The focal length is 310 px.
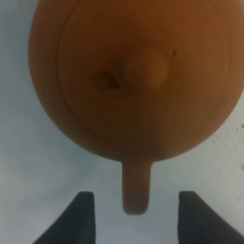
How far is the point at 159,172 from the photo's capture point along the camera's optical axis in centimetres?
20.1

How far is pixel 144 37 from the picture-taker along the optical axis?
102 mm

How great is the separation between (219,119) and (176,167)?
0.276ft

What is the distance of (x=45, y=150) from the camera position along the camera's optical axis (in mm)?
196

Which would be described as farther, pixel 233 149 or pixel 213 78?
pixel 233 149

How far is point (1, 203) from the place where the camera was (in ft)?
0.699

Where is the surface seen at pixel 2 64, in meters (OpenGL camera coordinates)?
(-0.067, 0.032, -0.175)

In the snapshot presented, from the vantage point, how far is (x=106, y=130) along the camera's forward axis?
0.375 feet

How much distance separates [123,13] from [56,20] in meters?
0.024

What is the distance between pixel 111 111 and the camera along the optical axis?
0.362 feet

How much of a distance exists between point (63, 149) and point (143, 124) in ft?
0.318

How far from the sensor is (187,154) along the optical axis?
195 millimetres

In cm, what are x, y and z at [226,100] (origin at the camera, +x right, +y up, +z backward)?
(4.0, 0.8, -11.8)

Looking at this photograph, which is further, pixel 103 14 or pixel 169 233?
pixel 169 233

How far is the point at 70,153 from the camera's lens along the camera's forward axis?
0.646 feet

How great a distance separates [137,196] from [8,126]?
0.101 meters

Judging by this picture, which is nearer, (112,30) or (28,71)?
(112,30)
